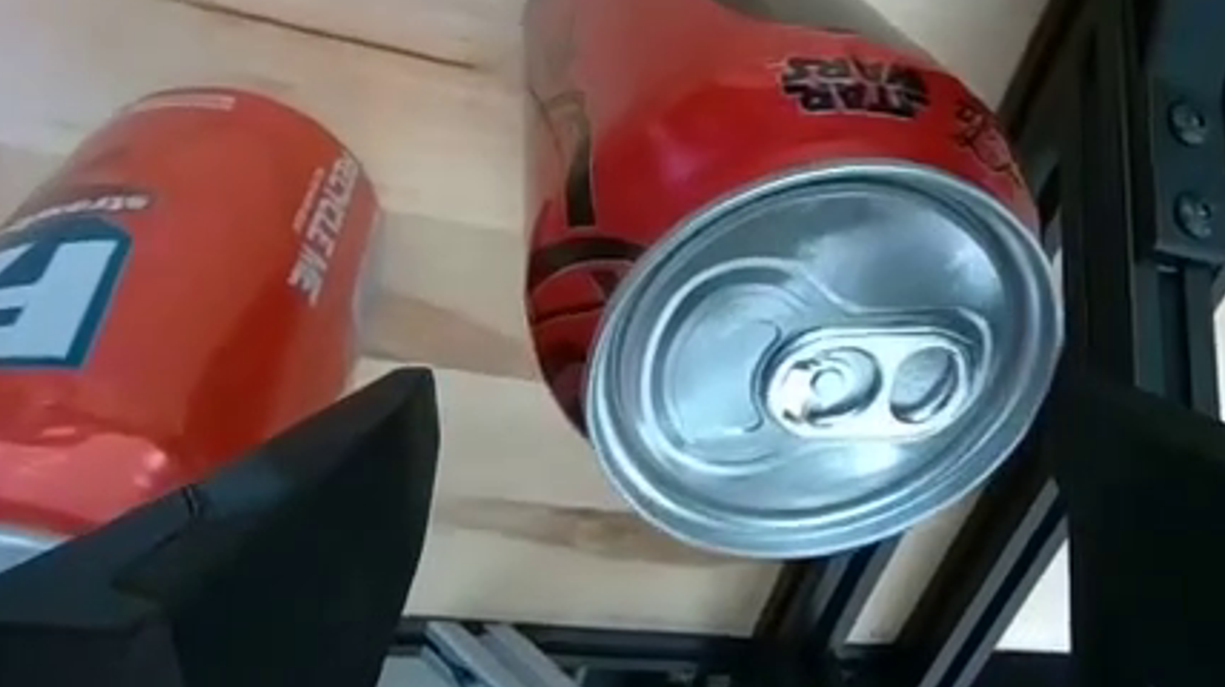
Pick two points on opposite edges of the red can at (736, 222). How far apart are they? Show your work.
True size ≈ 5.6 cm
Endpoints: (530, 225), (1033, 220)
Apparent size = √((1033 - 530)² + (225 - 220)²) = 503 px
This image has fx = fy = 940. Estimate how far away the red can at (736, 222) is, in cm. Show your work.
Distance from the camera = focal length × true size / apparent size = 940 × 5.6 / 503 = 10.5 cm
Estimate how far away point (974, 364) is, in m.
0.106
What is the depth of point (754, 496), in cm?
11.0
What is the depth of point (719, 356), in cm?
9.9
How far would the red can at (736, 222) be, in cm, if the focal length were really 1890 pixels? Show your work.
Distance from the camera = focal length × true size / apparent size = 1890 × 5.6 / 503 = 21.0 cm
